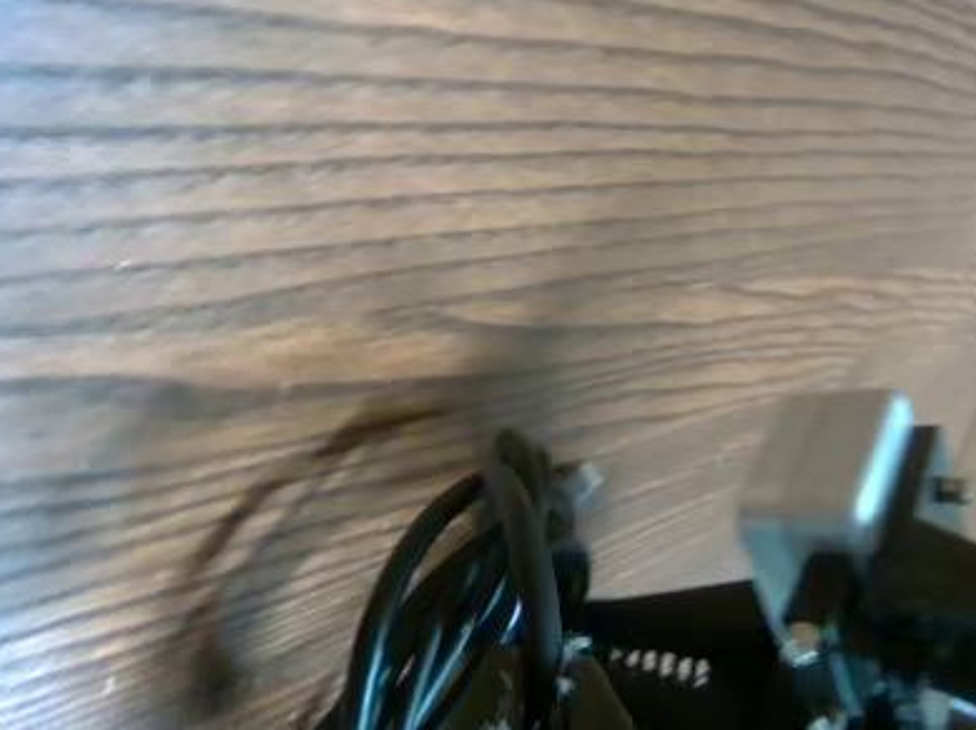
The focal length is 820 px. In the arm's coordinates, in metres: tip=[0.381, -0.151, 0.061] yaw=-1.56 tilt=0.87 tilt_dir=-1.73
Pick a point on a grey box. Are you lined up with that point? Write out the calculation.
Grey box: pixel (844, 490)
Going straight down, the gripper lands at: (209, 440)
Offset right in the image ≈ 0.068 m
Offset up in the image ≈ -0.008 m
Image right, in the arm's axes = (cos(yaw), sin(yaw)) = (cos(-1.56), sin(-1.56)) = (0.011, -1.000)
Image up, in the arm's axes = (-sin(yaw), cos(yaw)) = (1.000, 0.011)
Move = offset right × image right + offset up × image up = 0.068 × (0.011, -1.000) + (-0.008) × (1.000, 0.011) = (-0.007, -0.068) m
Goal = tip + move = (0.381, -0.151) + (-0.007, -0.068) = (0.374, -0.219) m
Distance to move = √((-0.007)² + (-0.068)²) = 0.068 m
Lined up (within 0.02 m)? 0.068 ≥ 0.02, so no
